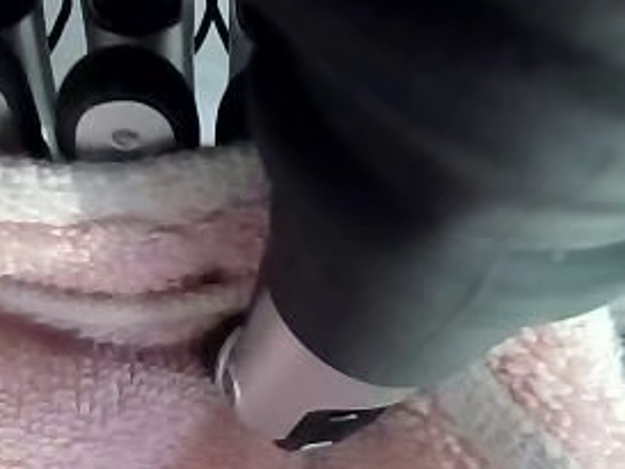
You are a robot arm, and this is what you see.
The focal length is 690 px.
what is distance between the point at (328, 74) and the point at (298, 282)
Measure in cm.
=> 3.1cm
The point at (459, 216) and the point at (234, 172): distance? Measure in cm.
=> 4.8cm
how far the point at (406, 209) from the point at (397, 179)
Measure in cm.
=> 0.4cm
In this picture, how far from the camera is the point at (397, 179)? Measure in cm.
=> 6.5cm
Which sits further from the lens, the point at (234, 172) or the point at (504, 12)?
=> the point at (234, 172)
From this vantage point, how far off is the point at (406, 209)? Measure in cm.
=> 6.7cm
